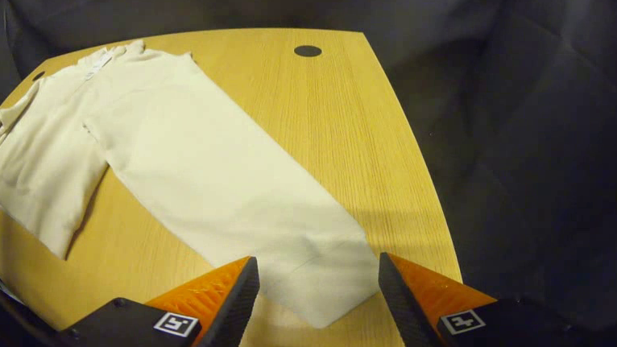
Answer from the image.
Q: Nearer to camera: point (181, 91), or point (257, 12)?
A: Point (181, 91) is the nearer one.
Q: Is the wooden table at (351, 113) at a shallower depth than the cream garment at (182, 154)? Write 1 for yes and 0 for no.
A: 0
Q: Looking from the camera, how much further away is point (480, 270) than point (369, 120)?
A: Estimated 0.235m.
